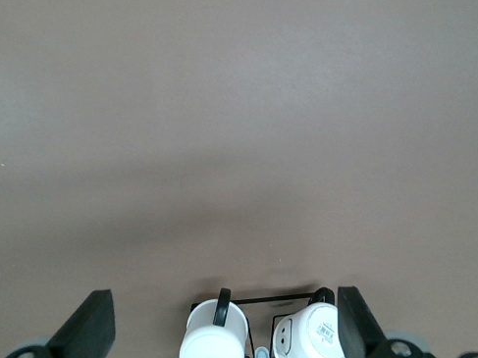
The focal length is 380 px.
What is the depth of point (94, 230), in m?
0.630
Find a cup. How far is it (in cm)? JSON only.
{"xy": [213, 345], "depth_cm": 48.5}
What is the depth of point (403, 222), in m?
0.634
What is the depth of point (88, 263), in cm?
63.7
